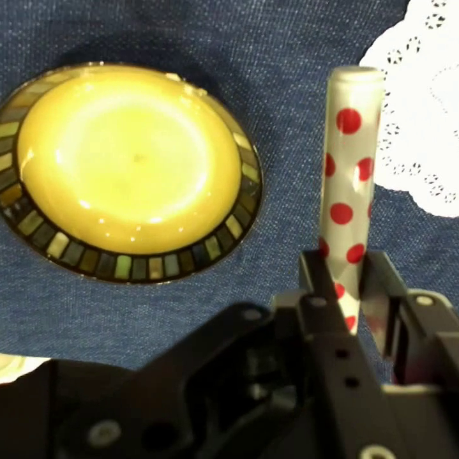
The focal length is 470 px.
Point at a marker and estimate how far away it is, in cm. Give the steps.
Pixel: (349, 159)
Opposite edges: (321, 197), (372, 201)
Size in the image = √((372 - 321)² + (201 - 197)²) = 51 px
Physical size ≈ 1.7 cm
Distance = focal length × physical size / size in the image = 470 × 1.7 / 51 = 15.7 cm
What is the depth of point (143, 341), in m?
0.544
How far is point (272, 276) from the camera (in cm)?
49.6
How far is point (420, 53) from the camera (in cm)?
35.4
